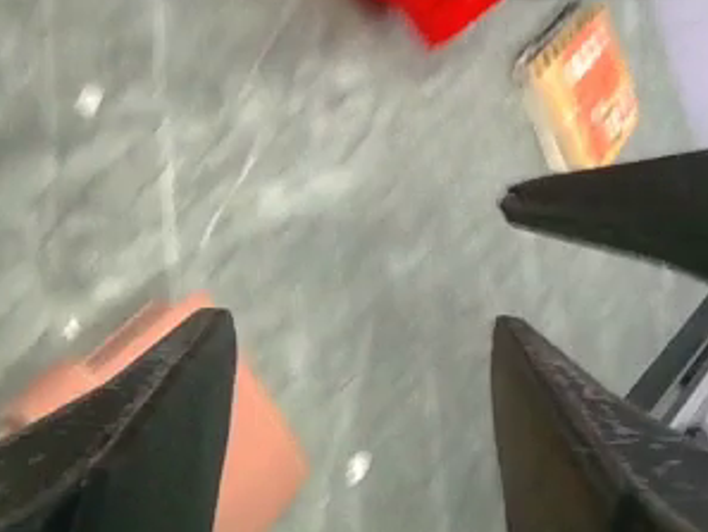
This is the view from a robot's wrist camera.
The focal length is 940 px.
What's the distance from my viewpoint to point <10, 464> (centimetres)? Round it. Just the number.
9
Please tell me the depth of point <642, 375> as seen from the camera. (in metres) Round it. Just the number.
0.54
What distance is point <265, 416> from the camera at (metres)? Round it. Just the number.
0.29
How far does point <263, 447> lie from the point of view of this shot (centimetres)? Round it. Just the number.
28
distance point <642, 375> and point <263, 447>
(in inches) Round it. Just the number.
13
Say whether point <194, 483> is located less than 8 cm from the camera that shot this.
Nope.
